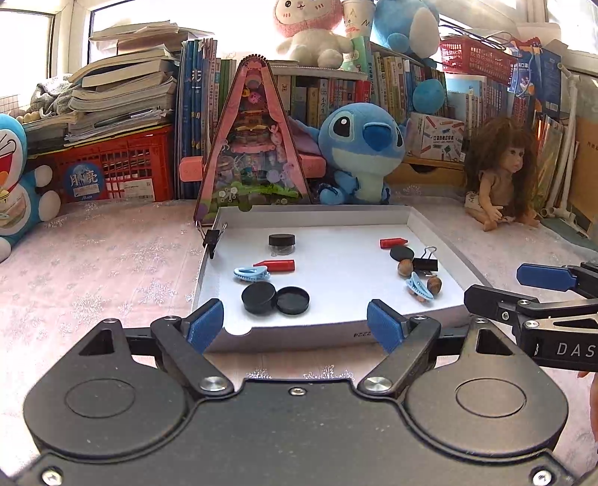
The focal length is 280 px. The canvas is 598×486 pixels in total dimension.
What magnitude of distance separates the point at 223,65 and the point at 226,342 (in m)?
0.434

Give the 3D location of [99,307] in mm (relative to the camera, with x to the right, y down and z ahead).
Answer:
(-205, 74, 230)

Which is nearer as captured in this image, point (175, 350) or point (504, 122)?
point (175, 350)

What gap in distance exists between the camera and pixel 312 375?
0.198m

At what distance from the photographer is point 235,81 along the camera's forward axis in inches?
12.35

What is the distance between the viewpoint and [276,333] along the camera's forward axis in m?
0.200

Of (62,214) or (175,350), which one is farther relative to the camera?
(62,214)

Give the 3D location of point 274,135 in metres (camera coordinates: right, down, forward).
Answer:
(-0.032, -0.143, 0.379)

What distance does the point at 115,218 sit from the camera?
394 mm

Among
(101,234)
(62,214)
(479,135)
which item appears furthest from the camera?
(479,135)

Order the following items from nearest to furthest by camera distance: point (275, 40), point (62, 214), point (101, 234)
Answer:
point (101, 234) → point (62, 214) → point (275, 40)

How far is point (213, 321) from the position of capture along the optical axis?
119 mm

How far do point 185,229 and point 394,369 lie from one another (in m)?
0.369

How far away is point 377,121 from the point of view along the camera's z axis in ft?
1.249

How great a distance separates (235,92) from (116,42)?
347 millimetres

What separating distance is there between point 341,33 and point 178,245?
1.745 feet

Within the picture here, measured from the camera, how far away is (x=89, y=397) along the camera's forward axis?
0.043m

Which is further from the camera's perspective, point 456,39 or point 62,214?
point 456,39

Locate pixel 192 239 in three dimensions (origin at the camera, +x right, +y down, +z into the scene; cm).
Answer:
(-14.2, 0.4, 36.2)

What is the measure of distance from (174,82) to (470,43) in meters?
0.659

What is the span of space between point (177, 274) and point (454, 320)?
296 mm

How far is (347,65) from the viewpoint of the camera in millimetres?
525

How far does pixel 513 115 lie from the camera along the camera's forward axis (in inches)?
20.95
